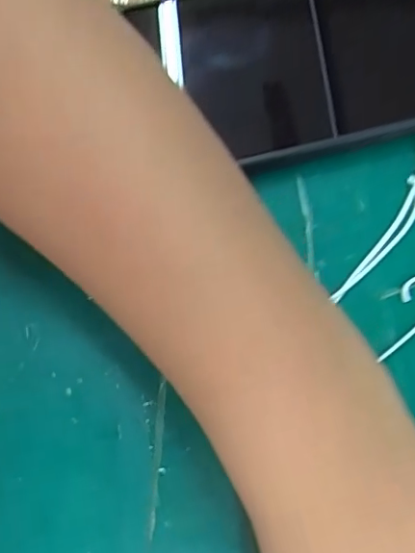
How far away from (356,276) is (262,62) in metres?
0.089

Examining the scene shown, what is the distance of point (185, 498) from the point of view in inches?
6.99

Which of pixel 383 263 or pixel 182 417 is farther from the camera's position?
pixel 383 263

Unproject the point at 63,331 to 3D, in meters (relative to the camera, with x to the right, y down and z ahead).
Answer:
(-0.049, 0.019, 0.191)

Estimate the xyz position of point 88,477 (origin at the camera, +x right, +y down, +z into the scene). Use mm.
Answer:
(-39, 65, 178)

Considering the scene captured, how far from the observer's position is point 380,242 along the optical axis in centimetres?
21.2

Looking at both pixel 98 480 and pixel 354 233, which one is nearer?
pixel 98 480

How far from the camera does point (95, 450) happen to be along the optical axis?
0.181 meters

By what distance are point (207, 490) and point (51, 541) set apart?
0.051 m

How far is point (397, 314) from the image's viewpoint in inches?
8.04

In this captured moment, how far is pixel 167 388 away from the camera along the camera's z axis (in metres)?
0.188

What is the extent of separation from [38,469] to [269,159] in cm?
13.3

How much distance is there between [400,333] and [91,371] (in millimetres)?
107

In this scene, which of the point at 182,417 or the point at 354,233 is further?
the point at 354,233

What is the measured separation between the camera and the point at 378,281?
0.679ft

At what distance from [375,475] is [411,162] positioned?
0.134 m

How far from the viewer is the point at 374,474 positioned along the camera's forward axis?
0.424 ft

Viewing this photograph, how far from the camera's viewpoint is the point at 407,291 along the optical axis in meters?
0.207

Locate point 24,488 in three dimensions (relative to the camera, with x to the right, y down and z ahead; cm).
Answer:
(-5.9, 6.8, 17.5)

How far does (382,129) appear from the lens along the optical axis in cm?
21.2
